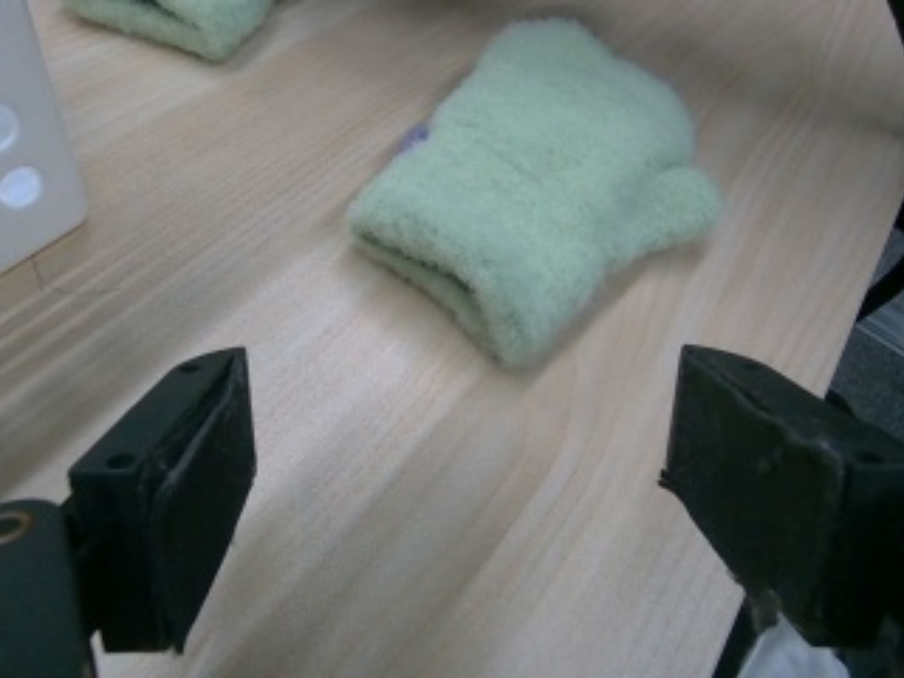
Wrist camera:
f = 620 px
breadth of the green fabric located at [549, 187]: 6.8 cm
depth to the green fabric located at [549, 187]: 16.0 cm
